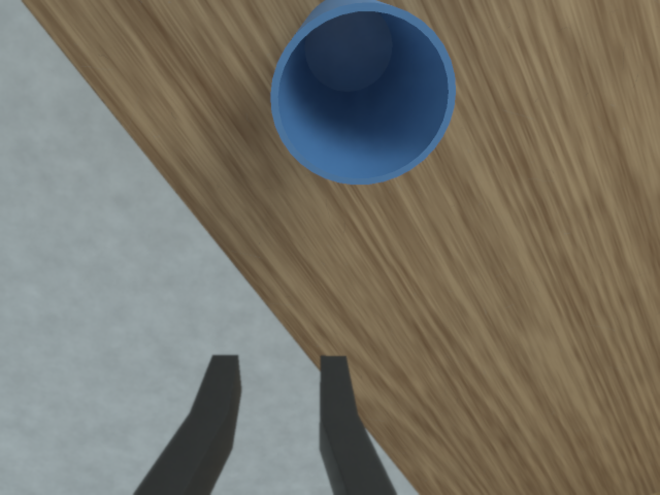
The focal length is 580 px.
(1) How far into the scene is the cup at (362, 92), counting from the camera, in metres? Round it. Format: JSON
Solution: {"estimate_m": 0.31}
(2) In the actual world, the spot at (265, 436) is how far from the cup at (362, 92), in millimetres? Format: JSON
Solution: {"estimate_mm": 1612}
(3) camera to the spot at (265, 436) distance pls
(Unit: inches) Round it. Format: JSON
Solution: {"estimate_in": 70}
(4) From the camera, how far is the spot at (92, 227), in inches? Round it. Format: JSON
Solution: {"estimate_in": 53}
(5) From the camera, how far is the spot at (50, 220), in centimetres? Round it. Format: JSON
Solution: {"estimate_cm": 133}
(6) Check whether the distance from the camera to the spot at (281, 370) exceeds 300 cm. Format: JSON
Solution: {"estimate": false}
